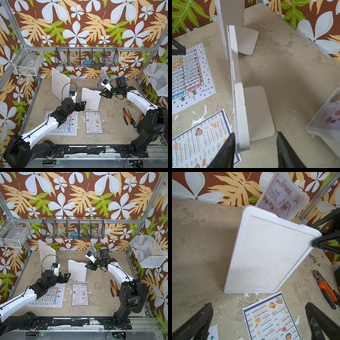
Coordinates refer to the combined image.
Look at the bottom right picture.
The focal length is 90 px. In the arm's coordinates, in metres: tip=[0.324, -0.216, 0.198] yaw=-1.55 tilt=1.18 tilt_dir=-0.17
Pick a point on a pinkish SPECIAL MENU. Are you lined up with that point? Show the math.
Pinkish SPECIAL MENU: pixel (281, 196)
Spot straight below the gripper: (229, 323)
Gap right in the picture ≈ 0.088 m
Gap up in the picture ≈ 0.355 m
Picture right, in the arm's axes = (cos(yaw), sin(yaw)) = (cos(-1.55), sin(-1.55)) = (0.021, -1.000)
Picture up, in the arm's axes = (-sin(yaw), cos(yaw)) = (1.000, 0.021)
Move = gap right × picture right + gap up × picture up = 0.088 × (0.021, -1.000) + 0.355 × (1.000, 0.021) = (0.357, -0.081) m
New position = tip + move = (0.324, -0.216) + (0.357, -0.081) = (0.681, -0.297) m
Distance to move = √(0.357² + (-0.081)²) = 0.366 m
Lined up (within 0.02 m)? 0.366 ≥ 0.02, so no
